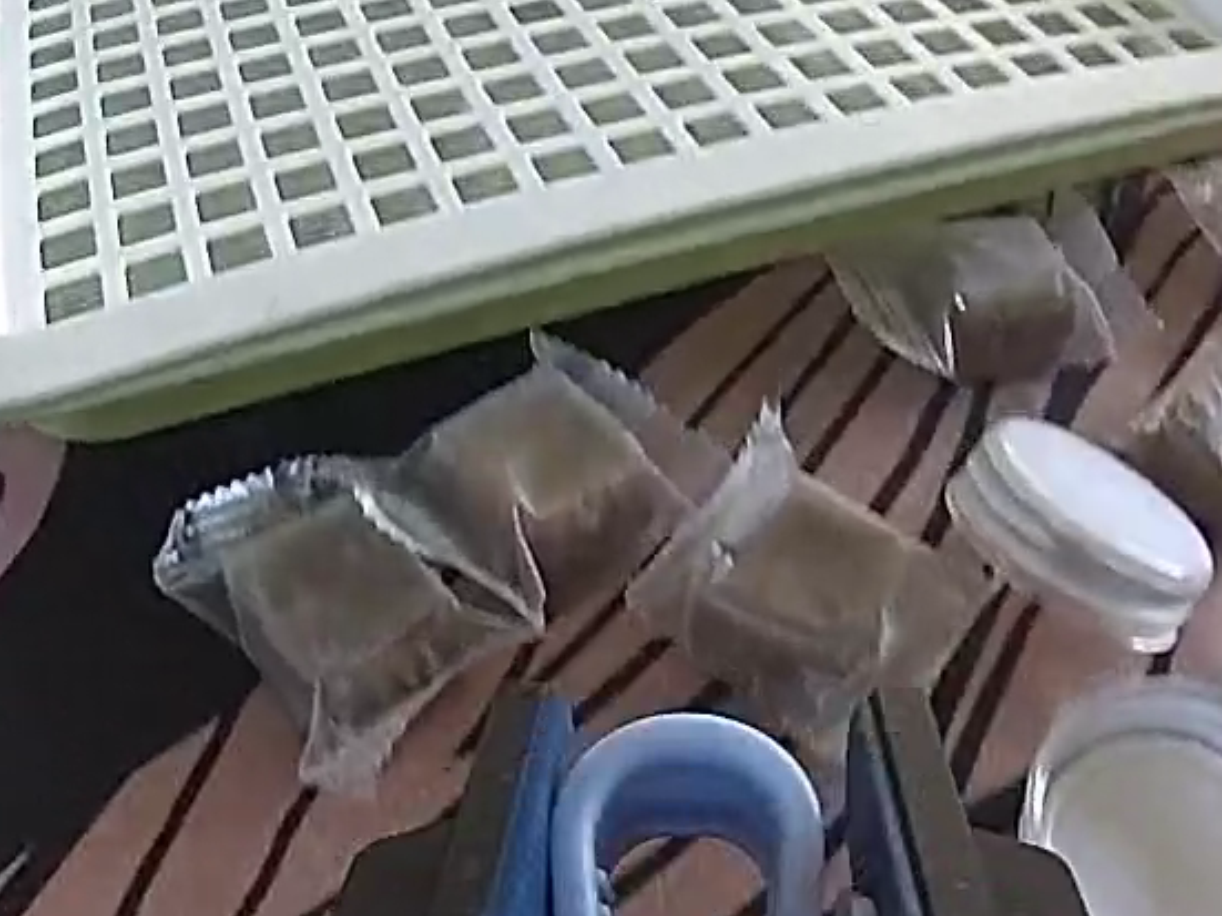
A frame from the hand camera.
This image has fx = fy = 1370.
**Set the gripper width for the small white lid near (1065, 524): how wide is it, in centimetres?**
Roughly 3.8 cm.

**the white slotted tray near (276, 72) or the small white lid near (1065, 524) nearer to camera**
The small white lid.

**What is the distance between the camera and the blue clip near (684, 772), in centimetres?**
Roughly 10.9 cm.

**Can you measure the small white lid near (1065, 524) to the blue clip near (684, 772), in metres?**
Roughly 0.083 m.

